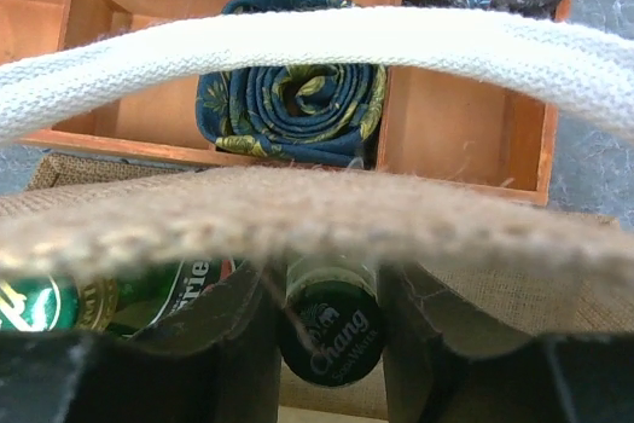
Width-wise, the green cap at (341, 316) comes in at 0.026 metres.
